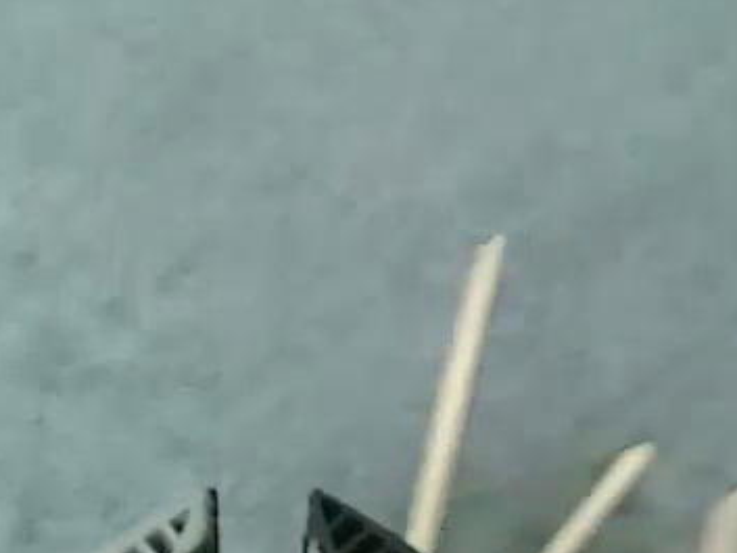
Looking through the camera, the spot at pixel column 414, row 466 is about 240 millimetres away.
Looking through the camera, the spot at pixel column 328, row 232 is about 261 millimetres away.
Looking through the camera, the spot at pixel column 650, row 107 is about 301 millimetres away.
